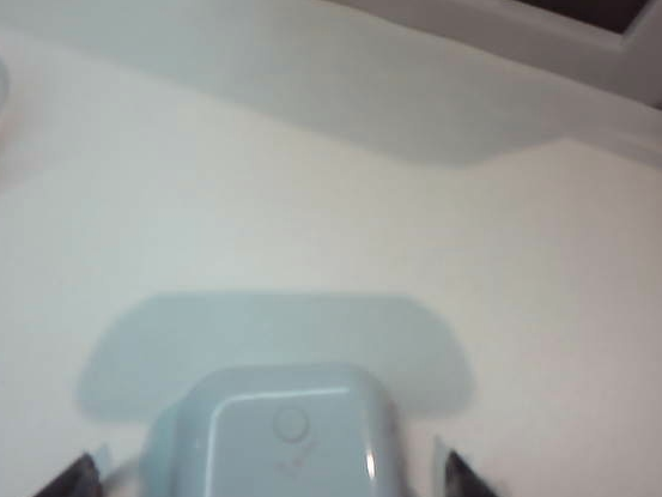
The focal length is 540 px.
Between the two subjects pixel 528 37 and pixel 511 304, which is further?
pixel 528 37

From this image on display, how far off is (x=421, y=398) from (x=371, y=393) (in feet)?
0.083

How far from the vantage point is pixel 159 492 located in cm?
10.4

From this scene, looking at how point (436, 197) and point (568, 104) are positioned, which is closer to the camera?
point (436, 197)

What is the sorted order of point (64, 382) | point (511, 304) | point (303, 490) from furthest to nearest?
1. point (511, 304)
2. point (64, 382)
3. point (303, 490)

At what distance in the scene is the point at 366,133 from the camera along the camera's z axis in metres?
0.151

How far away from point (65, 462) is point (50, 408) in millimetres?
11

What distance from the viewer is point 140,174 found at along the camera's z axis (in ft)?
0.447

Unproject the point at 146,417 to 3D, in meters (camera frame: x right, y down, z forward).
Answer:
(-0.038, 0.035, 0.110)

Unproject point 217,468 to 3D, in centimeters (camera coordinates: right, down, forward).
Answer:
(-1.9, 3.7, 9.2)

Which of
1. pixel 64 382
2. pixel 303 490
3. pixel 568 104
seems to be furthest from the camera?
pixel 568 104

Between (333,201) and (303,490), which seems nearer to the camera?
(303,490)

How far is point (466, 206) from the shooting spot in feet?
0.473

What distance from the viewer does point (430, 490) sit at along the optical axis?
0.363 feet

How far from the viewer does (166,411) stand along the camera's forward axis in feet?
0.365

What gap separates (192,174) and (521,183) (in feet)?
0.289

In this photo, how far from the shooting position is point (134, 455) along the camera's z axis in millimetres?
107

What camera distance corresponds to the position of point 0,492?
101 mm

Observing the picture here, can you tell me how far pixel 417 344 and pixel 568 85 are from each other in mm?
100

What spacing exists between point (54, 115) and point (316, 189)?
0.071 meters

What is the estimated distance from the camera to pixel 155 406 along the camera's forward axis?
0.365 ft

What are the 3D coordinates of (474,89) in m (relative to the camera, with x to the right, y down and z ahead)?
(0.043, -0.047, 0.164)

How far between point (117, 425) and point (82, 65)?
0.324 feet
